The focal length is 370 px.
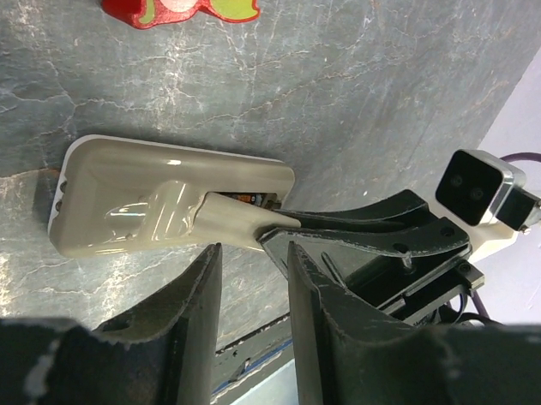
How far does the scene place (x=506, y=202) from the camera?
237 mm

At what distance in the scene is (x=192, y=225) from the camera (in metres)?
0.172

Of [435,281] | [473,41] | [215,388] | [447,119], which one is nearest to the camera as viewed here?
[435,281]

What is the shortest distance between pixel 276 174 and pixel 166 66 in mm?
86

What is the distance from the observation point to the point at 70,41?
11.4cm

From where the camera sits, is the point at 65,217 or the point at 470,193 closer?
the point at 65,217

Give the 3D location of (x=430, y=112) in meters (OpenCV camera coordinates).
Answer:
(0.176, -0.099, 0.409)

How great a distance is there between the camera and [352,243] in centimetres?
20.1

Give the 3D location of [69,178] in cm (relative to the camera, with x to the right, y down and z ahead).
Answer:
(-7.2, -0.9, 13.0)

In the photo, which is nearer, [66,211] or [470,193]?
[66,211]

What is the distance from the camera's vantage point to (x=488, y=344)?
0.033m

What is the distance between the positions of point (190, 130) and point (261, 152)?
5.8 centimetres

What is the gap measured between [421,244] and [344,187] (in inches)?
5.33

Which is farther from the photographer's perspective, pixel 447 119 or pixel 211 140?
pixel 447 119

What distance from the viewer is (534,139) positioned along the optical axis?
70.2 centimetres

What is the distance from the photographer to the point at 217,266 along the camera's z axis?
4.62 inches

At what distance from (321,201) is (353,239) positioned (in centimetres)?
11.7

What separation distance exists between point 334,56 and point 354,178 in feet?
0.485

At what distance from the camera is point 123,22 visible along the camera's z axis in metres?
0.123

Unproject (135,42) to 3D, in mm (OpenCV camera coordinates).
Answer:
(-48, -57, 129)

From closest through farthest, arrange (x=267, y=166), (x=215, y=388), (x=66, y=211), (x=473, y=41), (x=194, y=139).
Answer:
(x=66, y=211)
(x=194, y=139)
(x=267, y=166)
(x=215, y=388)
(x=473, y=41)

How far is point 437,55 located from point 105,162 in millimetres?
319

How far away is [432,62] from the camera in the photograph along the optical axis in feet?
1.112
